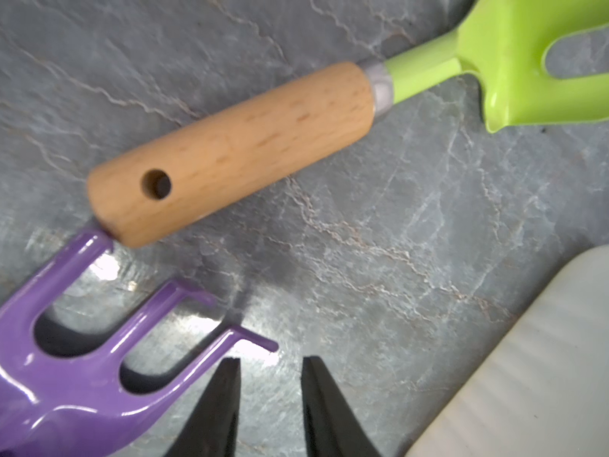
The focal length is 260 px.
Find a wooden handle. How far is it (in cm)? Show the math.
Pixel: (158, 187)
Edges: (97, 217), (370, 87)
Size in pixels = sqrt((370 - 97)^2 + (217 - 87)^2) = 302 px
True size: about 7.9 cm
Depth = focal length * true size / size in pixels = 260 * 7.9 / 302 = 6.8 cm
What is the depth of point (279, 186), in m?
0.098
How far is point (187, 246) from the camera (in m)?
0.096
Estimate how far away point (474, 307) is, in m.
0.154
